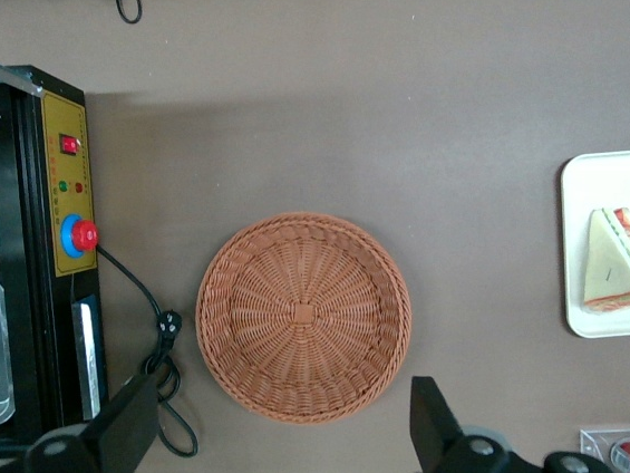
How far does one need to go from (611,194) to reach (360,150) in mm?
367

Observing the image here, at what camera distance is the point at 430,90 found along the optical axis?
24.27 inches

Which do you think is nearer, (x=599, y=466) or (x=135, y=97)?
(x=599, y=466)

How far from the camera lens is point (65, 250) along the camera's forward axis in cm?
55.0

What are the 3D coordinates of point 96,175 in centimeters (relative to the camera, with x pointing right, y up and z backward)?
(-32.1, 8.9, -63.8)

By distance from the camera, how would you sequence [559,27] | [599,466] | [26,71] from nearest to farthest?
1. [599,466]
2. [26,71]
3. [559,27]

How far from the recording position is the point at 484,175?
621 mm

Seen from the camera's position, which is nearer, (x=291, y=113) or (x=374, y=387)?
(x=374, y=387)

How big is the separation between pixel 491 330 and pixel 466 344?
0.135 feet

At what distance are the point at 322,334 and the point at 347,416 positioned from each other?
0.456ft

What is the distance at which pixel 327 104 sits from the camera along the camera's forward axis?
62.2cm

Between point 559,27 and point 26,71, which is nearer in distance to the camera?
point 26,71

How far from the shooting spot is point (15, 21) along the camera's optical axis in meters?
0.630

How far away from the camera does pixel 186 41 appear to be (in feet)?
2.046

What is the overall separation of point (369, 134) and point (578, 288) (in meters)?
0.379

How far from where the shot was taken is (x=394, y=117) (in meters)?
0.620

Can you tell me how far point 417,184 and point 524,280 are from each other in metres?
0.212

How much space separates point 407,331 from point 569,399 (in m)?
0.288

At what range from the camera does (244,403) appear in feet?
1.949

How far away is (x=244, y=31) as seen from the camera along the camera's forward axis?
0.620 meters

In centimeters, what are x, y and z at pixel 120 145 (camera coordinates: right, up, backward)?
(-28.3, 13.3, -63.5)

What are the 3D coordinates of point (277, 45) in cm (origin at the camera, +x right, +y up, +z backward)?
(-5.4, 27.3, -62.0)

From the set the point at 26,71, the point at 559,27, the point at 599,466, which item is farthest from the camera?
the point at 559,27
